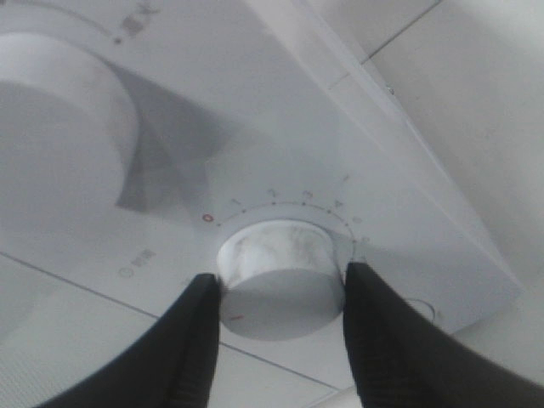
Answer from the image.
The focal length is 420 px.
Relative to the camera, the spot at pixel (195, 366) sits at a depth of 0.090 m.
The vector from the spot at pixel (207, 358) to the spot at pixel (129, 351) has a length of 0.028 m.
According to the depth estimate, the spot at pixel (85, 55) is 0.082 m from the camera.
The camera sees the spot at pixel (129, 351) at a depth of 0.079 m.
